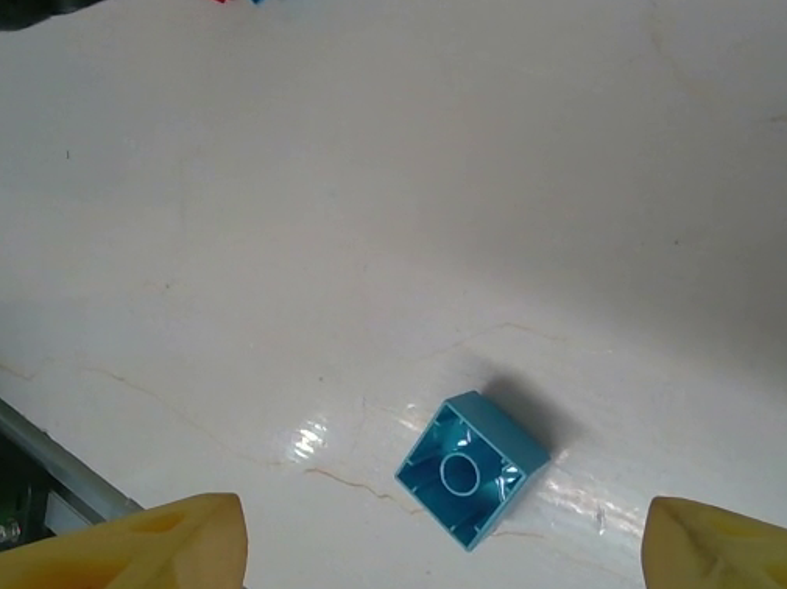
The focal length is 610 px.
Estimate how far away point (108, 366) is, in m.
0.30
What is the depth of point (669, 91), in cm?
16.4
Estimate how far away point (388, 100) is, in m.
0.21
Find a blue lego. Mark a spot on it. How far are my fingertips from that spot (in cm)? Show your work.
Where the fingertips would meet: at (445, 525), depth: about 9.4 cm
Blue lego: at (472, 462), depth: about 17.3 cm
Ahead = object depth - fingertip depth = 17.3 - 9.4 = 7.9 cm
Right of the fingertips: about 0.9 cm
Down from the fingertips: about 1.0 cm
Distance = sqrt(ahead^2 + right^2 + down^2) = sqrt(7.9^2 + 0.9^2 + 1.0^2) = 8.0 cm
